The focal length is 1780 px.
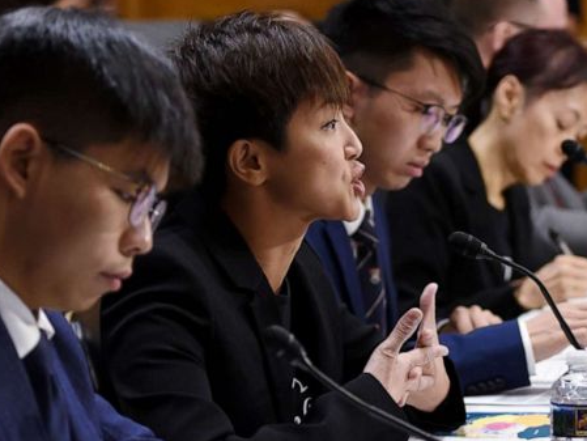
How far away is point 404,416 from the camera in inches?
90.4

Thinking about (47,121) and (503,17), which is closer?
(47,121)

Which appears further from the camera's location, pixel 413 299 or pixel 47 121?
pixel 413 299

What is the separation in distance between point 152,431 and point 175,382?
10cm

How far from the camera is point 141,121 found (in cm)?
152

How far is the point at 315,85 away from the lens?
88.2 inches

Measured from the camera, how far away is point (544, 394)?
2596 millimetres

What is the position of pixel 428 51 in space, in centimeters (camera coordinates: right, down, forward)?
(22, -27, 290)

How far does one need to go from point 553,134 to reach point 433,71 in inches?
27.7

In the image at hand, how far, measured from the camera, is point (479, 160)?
354cm

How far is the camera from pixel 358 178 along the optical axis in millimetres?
2401

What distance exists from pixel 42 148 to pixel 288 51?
29.8 inches

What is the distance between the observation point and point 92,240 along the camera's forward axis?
1.52 m

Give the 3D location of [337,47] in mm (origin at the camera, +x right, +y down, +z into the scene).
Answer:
(73, -284, 2941)

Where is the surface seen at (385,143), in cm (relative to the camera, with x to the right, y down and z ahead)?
(15, -12, 288)

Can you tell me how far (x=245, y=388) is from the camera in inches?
85.2

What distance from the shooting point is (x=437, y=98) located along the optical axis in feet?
9.49

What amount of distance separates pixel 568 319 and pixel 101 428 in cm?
102

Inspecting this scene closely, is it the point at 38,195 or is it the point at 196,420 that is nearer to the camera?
the point at 38,195

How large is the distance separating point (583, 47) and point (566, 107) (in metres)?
0.19

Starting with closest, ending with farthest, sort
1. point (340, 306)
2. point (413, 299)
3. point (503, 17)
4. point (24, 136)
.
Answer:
point (24, 136) < point (340, 306) < point (413, 299) < point (503, 17)

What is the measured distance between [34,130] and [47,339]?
22 cm

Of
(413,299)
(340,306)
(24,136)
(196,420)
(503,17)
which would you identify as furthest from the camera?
(503,17)
